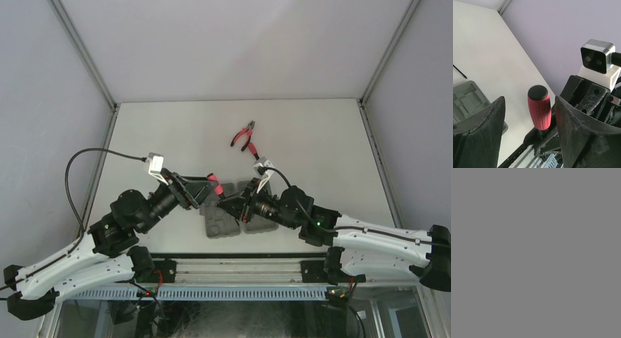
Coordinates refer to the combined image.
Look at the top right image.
lateral gap to the red handle near (539, 107): right 0.9 cm
lateral gap to the open case near (455, 101): left 21.9 cm
gripper advance to level with the open case near (455, 101): 14.9 cm
